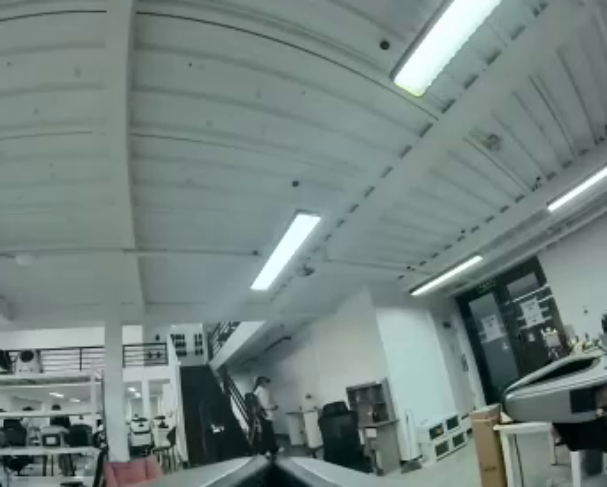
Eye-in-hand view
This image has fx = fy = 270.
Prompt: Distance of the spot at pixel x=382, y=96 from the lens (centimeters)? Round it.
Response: 178 centimeters

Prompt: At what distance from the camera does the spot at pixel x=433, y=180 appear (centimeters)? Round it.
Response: 259 centimeters

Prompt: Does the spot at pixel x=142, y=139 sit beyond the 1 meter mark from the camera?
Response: yes

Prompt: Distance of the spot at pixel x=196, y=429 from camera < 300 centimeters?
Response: no

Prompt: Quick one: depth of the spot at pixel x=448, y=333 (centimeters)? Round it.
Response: 470 centimeters

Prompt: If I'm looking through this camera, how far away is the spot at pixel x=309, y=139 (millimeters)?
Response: 1962 millimeters

